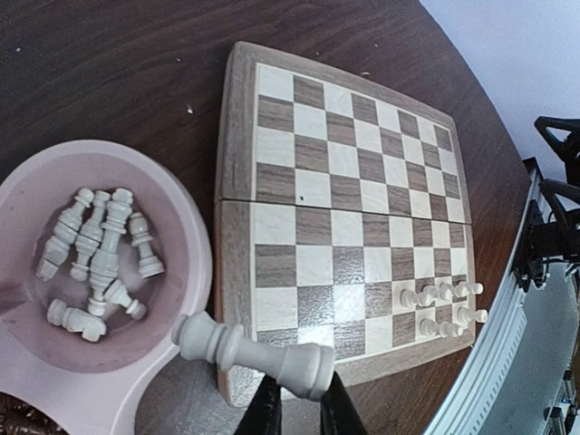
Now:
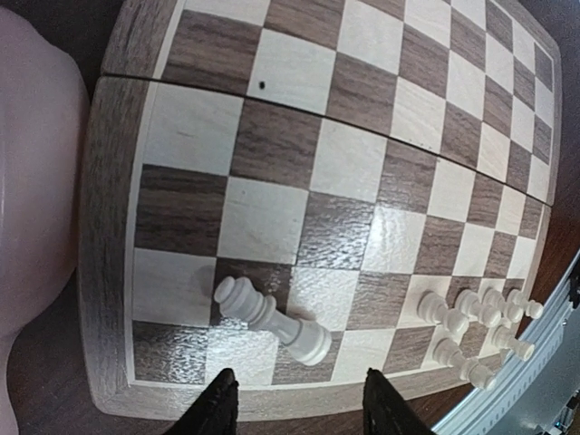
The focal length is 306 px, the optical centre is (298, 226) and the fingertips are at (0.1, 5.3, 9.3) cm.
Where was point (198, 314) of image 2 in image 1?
[291, 320]
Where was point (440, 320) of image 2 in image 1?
[415, 301]
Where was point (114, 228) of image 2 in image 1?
[244, 279]
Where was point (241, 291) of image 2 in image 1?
[311, 303]
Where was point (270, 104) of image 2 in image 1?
[307, 207]
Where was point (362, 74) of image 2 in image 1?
[343, 183]
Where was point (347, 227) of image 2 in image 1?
[353, 261]
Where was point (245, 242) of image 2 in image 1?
[308, 276]
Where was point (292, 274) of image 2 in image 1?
[333, 290]
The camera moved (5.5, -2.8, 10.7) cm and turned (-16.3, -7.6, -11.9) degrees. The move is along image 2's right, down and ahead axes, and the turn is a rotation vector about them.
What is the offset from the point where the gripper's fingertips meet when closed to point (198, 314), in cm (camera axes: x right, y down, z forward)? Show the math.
In image 1: (291, 320)
Lens distortion: small
Corrected for the turn = (291, 320) rotated by (16.3, 7.6, 11.9) degrees = (321, 232)
Shift in x = 321 - 198 = 123 px
Pixels from centre = 321 - 298 = 23 px
Depth = (focal length * move right - pixels from centre * move ahead) / shift = (306 * 5.5 - 23 * 10.7) / 123 = (1683 - 246.1) / 123 = 1436.9 / 123 = 11.7 cm
Right of the camera ~ -4.1 cm
Down from the camera ~ 3.6 cm
Offset = (right, down, depth) - fingertips = (-4.1, 3.6, 11.7) - (0.1, 5.3, 9.3) = (-4.2, -1.7, 2.4) cm
Would closing now pinch that exact spot? no
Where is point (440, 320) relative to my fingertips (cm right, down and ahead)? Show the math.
In image 1: (415, 301)
Lens distortion: significant, but it mostly cancels in the depth
Corrected for the turn = (415, 301) rotated by (16.3, 7.6, 11.9) degrees = (449, 242)
Shift in y = 242 - 320 = -78 px
Pixels from centre = 242 - 226 = 16 px
Depth = (focal length * move down - pixels from centre * move ahead) / shift = (306 * (-2.8) - 16 * 10.7) / (-78) = (-856.8 - 171.2) / (-78) = -1028 / (-78) = 13.2 cm
Right of the camera ~ 6.9 cm
Down from the camera ~ 4.5 cm
Offset = (right, down, depth) - fingertips = (6.9, 4.5, 13.2) - (0.1, 5.3, 9.3) = (6.8, -0.8, 3.9) cm
Would closing now pinch that exact spot? no
